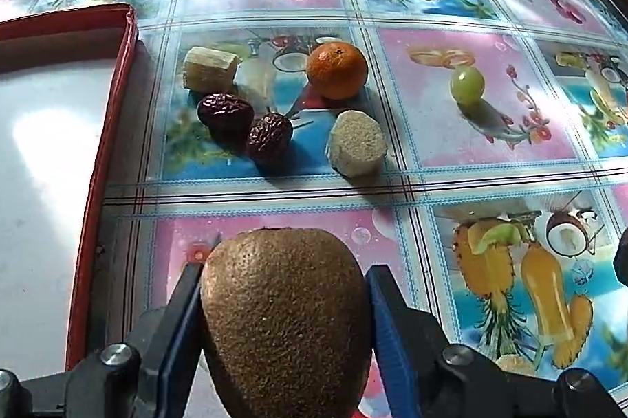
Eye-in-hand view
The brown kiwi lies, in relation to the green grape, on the left side of it in the image.
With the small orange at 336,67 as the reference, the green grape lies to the right in the picture.
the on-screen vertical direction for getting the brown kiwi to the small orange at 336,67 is up
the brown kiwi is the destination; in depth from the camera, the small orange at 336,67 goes closer
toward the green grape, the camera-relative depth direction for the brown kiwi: farther
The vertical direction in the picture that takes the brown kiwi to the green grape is up.
